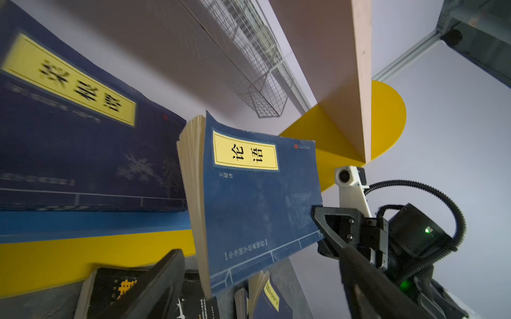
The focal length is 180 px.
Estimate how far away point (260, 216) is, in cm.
17.1
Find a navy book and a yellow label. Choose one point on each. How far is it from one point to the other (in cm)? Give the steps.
Navy book: pixel (89, 152), depth ≈ 16.5 cm
Yellow label: pixel (235, 152), depth ≈ 17.2 cm
Difference across the image ≈ 13.3 cm
Depth difference = 17.2 − 16.5 = 0.7 cm
Straight-line distance = √(difference across the image² + depth difference²) = √(13.3² + 0.7²) = 13.3 cm
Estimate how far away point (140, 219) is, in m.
0.200
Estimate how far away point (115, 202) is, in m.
0.172
